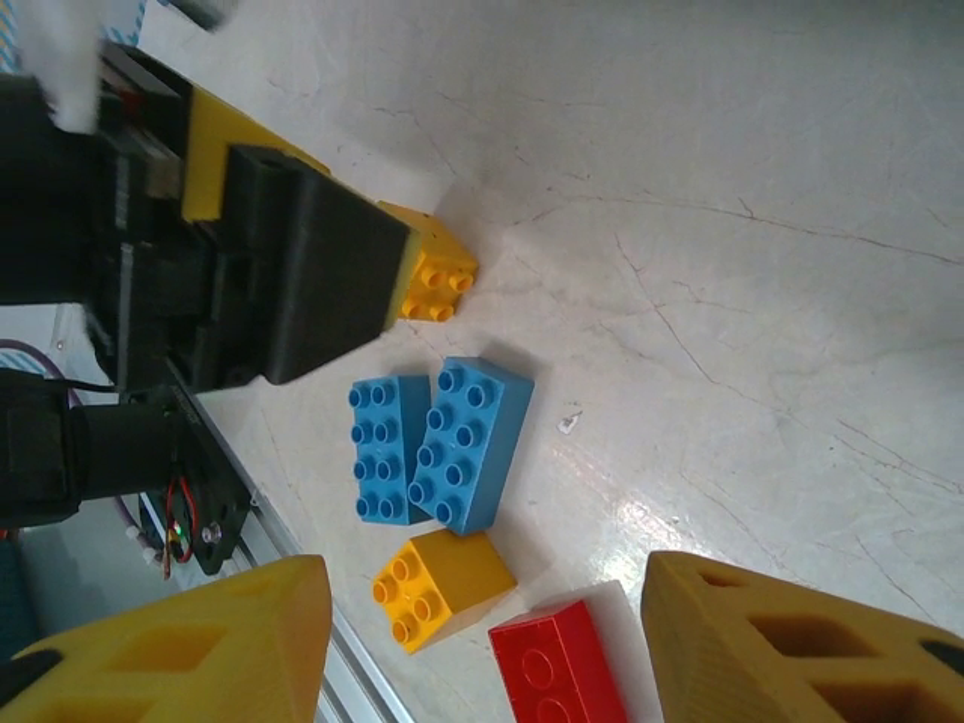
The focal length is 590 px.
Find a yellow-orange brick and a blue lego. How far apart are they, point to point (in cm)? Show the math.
Yellow-orange brick: pixel (446, 579), depth: about 21.6 cm
Blue lego: pixel (476, 414), depth: about 22.4 cm
Difference in the image plane: about 6.0 cm
Depth difference = 22.4 - 21.6 = 0.8 cm
Total distance = sqrt(difference in the image plane^2 + depth difference^2) = sqrt(6.0^2 + 0.8^2) = 6.1 cm
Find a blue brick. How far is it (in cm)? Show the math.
Location: (389, 405)
Edge pixels: (389, 377), (389, 523)
Apparent size = 523 - 377 = 146 px
Actual size: about 6.2 cm
Distance from the camera = focal length * actual size / apparent size = 590 * 6.2 / 146 = 25.1 cm
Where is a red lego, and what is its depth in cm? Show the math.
Location: (550, 655)
Edge pixels: (508, 690), (605, 658)
Apparent size = sqrt((605 - 508)^2 + (690 - 658)^2) = 102 px
Actual size: about 3.6 cm
Distance from the camera = focal length * actual size / apparent size = 590 * 3.6 / 102 = 20.8 cm
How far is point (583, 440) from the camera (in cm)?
21.5
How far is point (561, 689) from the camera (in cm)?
19.5
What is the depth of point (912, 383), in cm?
15.2
